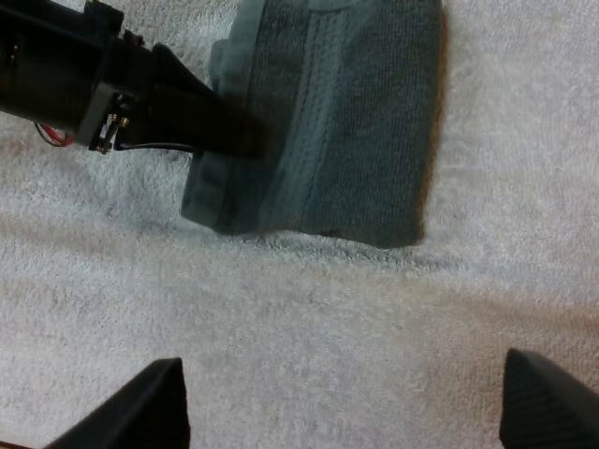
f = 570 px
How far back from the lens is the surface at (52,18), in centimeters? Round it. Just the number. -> 25
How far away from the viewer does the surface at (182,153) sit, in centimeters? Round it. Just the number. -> 39
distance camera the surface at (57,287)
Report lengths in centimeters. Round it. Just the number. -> 40
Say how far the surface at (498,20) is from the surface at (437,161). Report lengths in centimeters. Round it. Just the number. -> 9
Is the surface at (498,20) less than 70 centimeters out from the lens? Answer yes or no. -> yes
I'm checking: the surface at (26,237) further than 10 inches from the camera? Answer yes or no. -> yes
